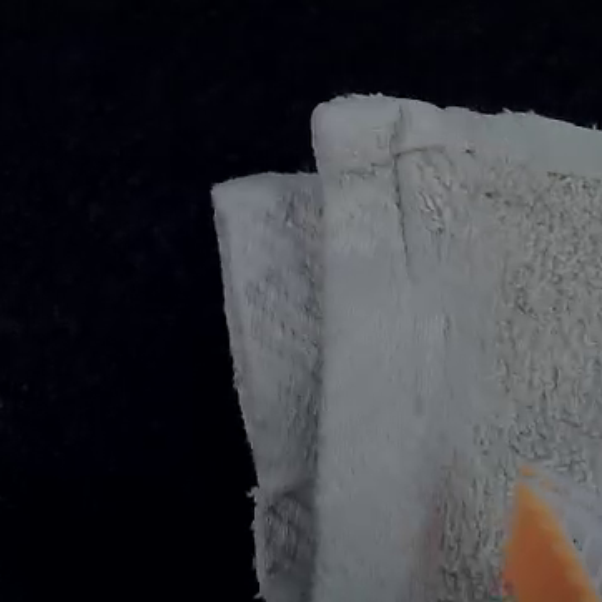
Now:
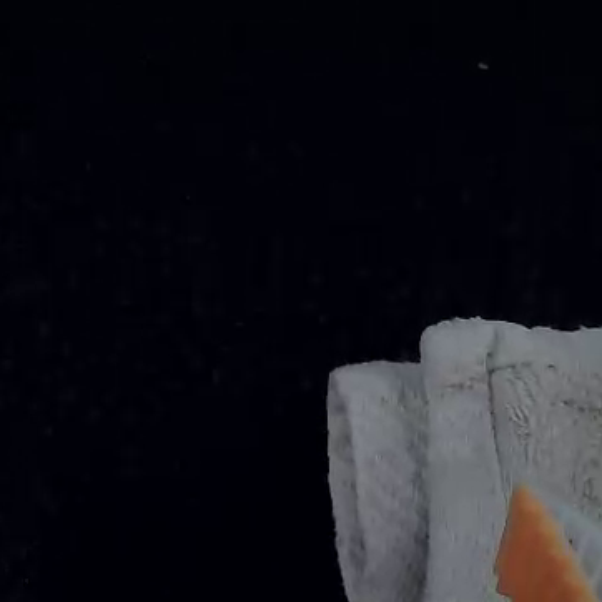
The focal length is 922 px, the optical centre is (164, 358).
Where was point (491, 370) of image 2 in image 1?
[396, 154]
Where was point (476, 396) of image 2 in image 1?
[379, 185]
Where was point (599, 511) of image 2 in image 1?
[541, 322]
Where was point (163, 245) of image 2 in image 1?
[40, 63]
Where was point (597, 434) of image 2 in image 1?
[532, 233]
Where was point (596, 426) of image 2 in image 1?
[529, 223]
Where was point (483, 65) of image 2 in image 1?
out of view
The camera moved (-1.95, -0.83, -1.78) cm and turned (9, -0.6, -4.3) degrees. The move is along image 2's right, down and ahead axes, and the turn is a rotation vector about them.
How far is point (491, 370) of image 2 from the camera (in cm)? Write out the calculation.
Same point in image 1: (396, 154)
Lens distortion: too large to triangulate
Depth ≈ 14.7 cm
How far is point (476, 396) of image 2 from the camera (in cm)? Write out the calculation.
Same point in image 1: (379, 185)
Lens distortion: too large to triangulate
Depth ≈ 14.7 cm
